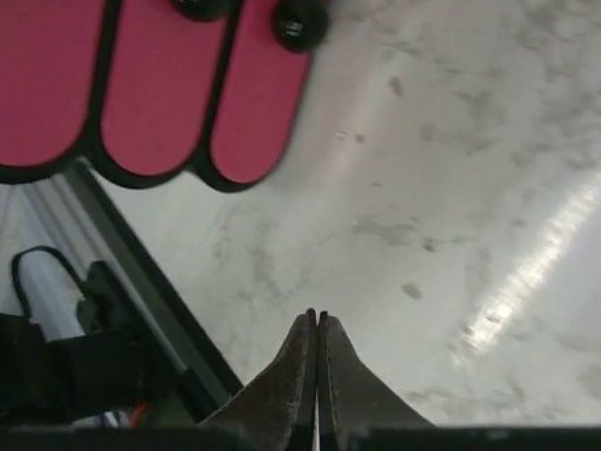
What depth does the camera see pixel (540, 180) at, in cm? Estimated at 22.9 centimeters.
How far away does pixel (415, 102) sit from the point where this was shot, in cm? Close to 27.2 centimeters.
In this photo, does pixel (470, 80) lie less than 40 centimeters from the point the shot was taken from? Yes.
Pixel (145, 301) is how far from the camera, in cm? Estimated at 45.0 centimeters.
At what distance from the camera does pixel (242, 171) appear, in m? Around 0.313 meters.
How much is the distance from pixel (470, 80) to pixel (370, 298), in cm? 12.1 centimeters or so.
